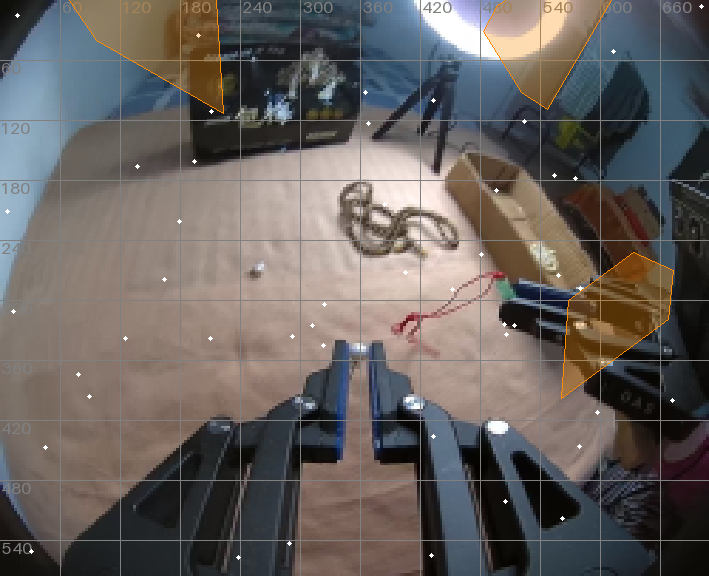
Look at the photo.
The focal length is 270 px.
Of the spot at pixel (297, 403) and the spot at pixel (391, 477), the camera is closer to the spot at pixel (297, 403).
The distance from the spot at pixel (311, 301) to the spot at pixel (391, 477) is 16 cm.
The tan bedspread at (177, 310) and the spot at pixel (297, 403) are 18 cm apart.
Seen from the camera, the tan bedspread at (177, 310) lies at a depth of 19 cm.
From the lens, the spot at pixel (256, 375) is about 19 cm away.
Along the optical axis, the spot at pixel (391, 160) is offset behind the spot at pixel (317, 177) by 7 cm.
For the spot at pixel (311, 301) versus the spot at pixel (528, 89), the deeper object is the spot at pixel (528, 89).
